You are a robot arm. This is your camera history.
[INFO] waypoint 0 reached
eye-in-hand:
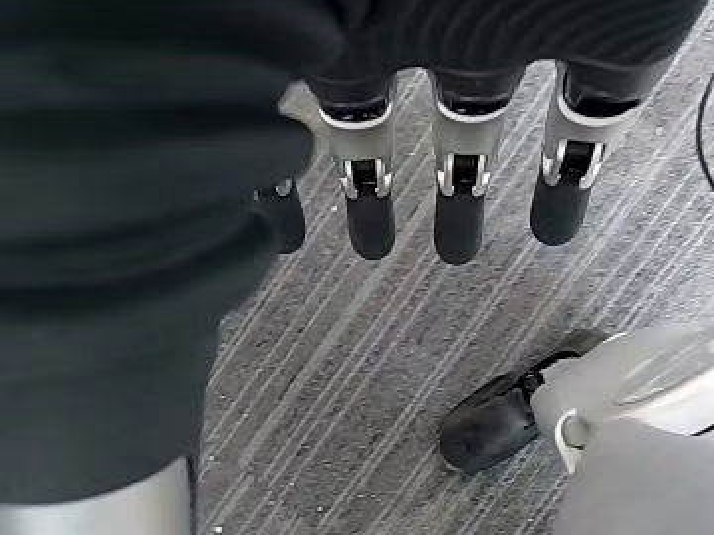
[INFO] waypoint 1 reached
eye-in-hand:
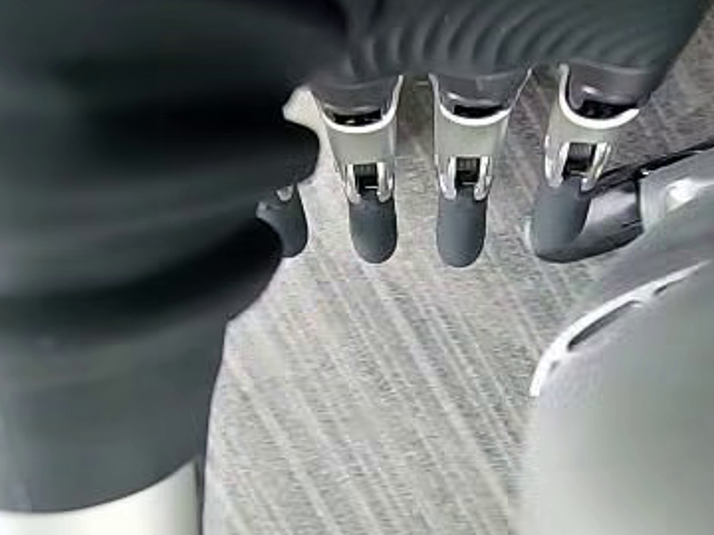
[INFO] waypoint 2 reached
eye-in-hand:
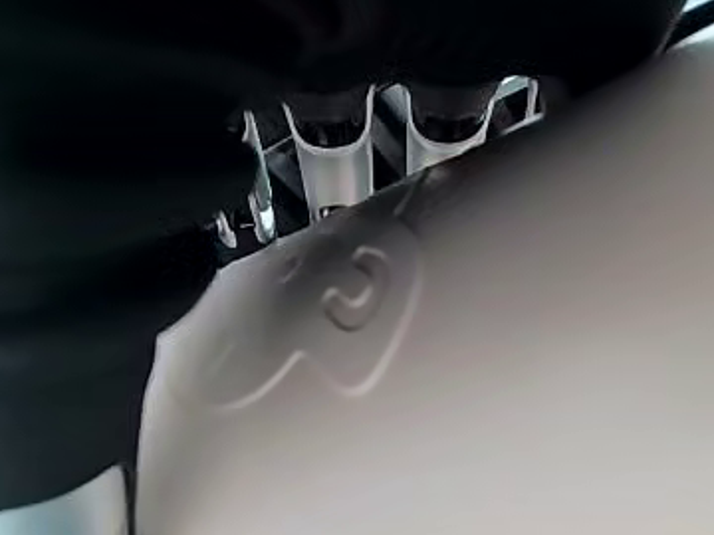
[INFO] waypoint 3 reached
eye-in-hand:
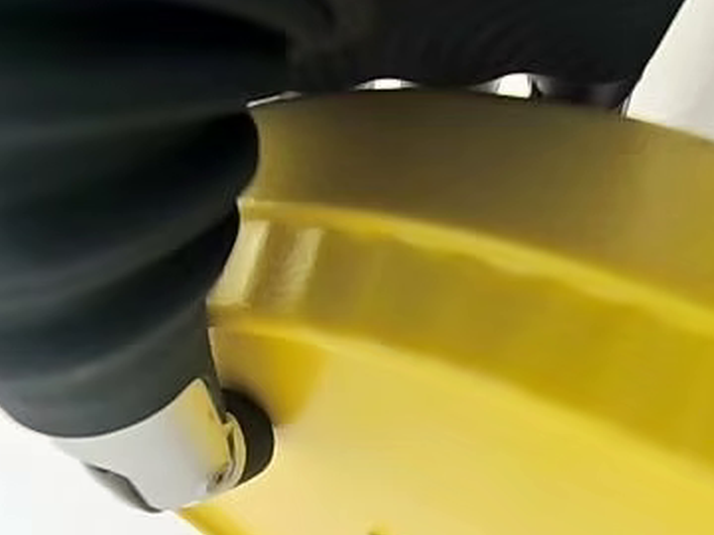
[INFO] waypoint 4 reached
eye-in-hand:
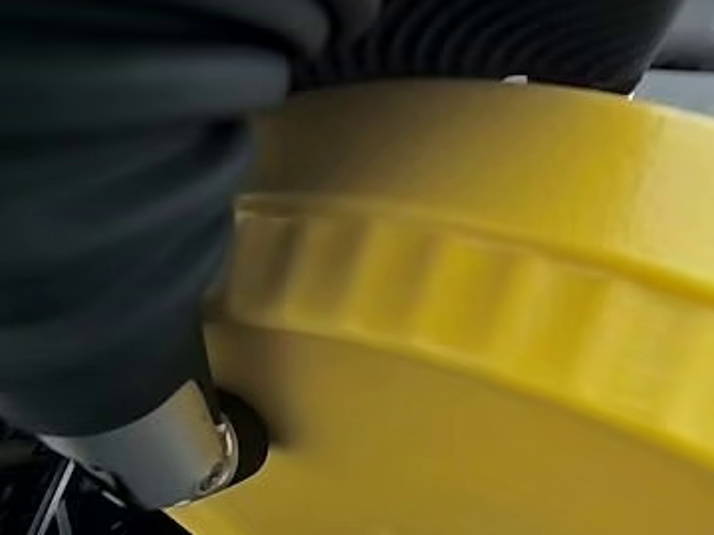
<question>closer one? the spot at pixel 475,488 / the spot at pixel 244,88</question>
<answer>spot at pixel 244,88</answer>
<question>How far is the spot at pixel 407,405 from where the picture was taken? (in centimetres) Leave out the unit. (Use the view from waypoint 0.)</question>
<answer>58.2</answer>
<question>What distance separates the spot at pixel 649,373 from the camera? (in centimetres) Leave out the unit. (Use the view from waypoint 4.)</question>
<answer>6.4</answer>
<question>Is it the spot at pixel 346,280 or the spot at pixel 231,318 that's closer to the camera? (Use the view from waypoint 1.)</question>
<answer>spot at pixel 231,318</answer>
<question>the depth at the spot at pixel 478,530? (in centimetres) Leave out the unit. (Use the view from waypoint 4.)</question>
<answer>12.2</answer>
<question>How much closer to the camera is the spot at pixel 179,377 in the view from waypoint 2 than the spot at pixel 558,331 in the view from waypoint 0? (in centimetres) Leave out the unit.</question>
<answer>47.1</answer>
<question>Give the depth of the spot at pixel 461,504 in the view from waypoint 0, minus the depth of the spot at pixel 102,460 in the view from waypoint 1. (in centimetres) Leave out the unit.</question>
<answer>50.0</answer>
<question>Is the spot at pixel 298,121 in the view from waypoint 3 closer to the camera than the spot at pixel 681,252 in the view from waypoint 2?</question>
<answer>No.</answer>
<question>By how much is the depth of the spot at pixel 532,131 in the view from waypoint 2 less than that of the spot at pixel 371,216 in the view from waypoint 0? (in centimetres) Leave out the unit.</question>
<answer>13.0</answer>
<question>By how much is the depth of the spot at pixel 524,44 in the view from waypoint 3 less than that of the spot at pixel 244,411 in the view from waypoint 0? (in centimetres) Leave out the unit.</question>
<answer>53.3</answer>
